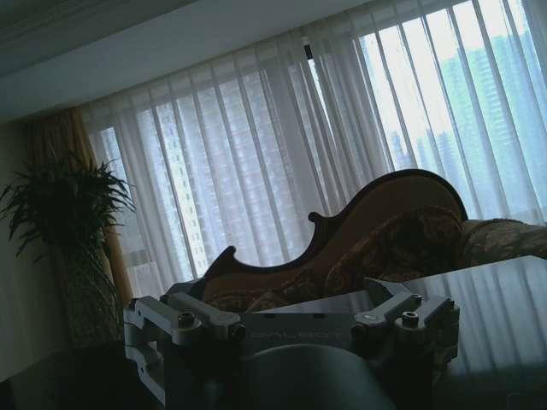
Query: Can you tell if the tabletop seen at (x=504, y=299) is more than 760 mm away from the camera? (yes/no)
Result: No
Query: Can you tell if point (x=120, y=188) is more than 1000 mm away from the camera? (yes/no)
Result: Yes
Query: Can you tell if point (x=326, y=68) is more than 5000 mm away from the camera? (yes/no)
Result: No
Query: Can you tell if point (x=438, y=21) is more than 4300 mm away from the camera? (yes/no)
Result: No
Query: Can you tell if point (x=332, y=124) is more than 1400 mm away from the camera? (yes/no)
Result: Yes
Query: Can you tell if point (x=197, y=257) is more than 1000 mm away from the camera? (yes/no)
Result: Yes
